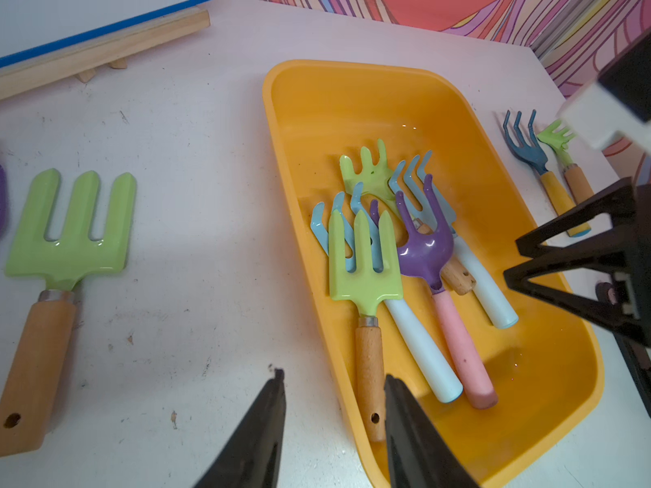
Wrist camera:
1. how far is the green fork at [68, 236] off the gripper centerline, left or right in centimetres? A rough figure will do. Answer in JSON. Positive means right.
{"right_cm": -20}
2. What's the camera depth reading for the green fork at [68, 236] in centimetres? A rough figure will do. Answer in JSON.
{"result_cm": 21}
